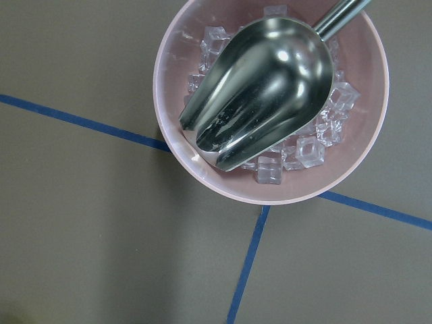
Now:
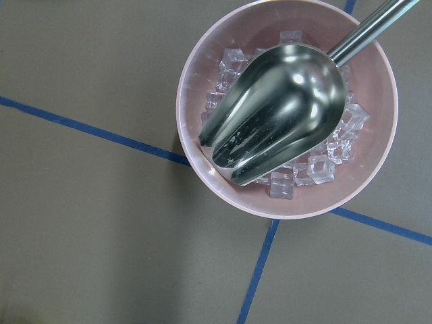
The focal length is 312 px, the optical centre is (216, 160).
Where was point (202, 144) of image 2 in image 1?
[183, 128]
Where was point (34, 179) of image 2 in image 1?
[13, 172]
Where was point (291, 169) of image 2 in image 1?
[279, 153]
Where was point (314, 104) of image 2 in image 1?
[301, 83]
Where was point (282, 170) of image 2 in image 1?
[269, 154]
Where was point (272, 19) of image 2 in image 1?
out of view
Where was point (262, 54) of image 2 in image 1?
[244, 29]
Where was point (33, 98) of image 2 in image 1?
[8, 86]
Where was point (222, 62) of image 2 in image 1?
[203, 42]
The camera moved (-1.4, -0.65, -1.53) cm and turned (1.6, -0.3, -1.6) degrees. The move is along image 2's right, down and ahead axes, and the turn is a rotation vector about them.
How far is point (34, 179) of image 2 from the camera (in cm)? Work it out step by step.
In image 1: (13, 172)
Lens distortion: small
Corrected for the turn = (13, 172) rotated by (-1.6, 0.3, 1.6) degrees = (15, 175)
Shift in x = 15 - 34 = -19 px
Pixels from centre = 15 - 216 = -201 px
Depth = (focal length * move right - pixels from centre * move ahead) / shift = (312 * (-1.4) - (-201) * (-1.53)) / (-19) = (-436.8 - 307.53) / (-19) = -744.33 / (-19) = 39.2 cm
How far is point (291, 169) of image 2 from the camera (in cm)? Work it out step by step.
In image 1: (279, 153)
Lens distortion: small
Corrected for the turn = (279, 153) rotated by (-1.6, 0.3, 1.6) degrees = (281, 163)
Shift in x = 281 - 291 = -10 px
Pixels from centre = 281 - 216 = 65 px
Depth = (focal length * move right - pixels from centre * move ahead) / shift = (312 * (-1.4) - 65 * (-1.53)) / (-10) = (-436.8 - (-99.45)) / (-10) = -337.35 / (-10) = 33.7 cm
